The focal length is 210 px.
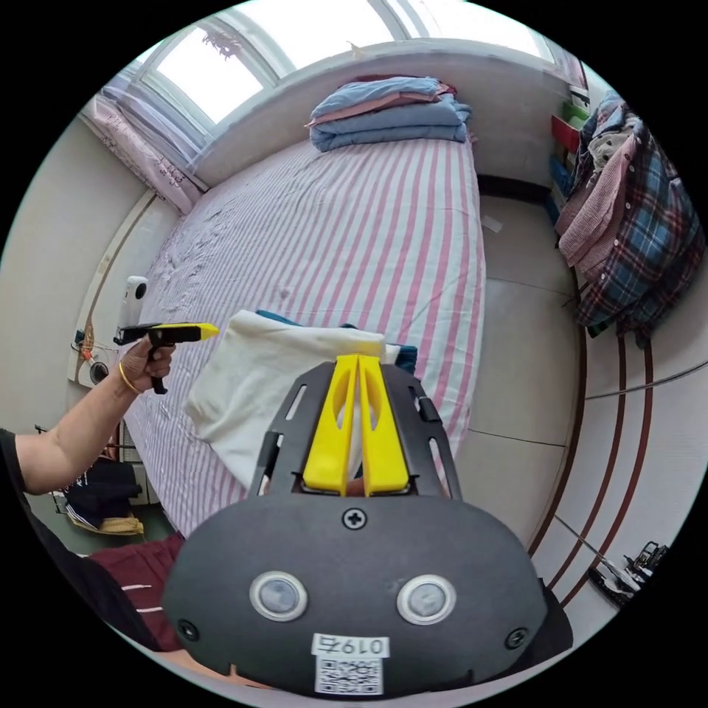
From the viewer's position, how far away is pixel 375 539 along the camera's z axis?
0.04 metres

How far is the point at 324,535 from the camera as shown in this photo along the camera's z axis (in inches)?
1.63

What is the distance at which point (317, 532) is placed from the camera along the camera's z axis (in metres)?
0.04
